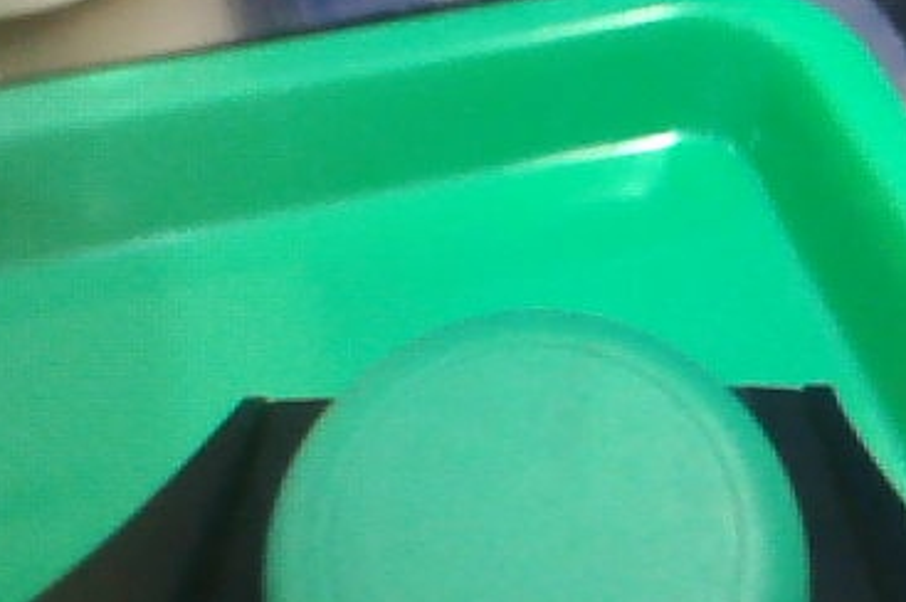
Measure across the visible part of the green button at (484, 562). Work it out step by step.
True size ≈ 3.5 cm
Opposite edges: (267, 562), (806, 562)
Size in pixels = 806 - 267 = 539 px
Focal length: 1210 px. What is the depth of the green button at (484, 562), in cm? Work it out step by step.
Distance from the camera = focal length × true size / size in pixels = 1210 × 3.5 / 539 = 7.9 cm
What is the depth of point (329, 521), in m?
0.082
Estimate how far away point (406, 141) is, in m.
0.259
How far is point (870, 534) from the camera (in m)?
0.091
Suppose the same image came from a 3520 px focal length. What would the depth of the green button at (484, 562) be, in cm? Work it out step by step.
Distance from the camera = focal length × true size / size in pixels = 3520 × 3.5 / 539 = 22.9 cm
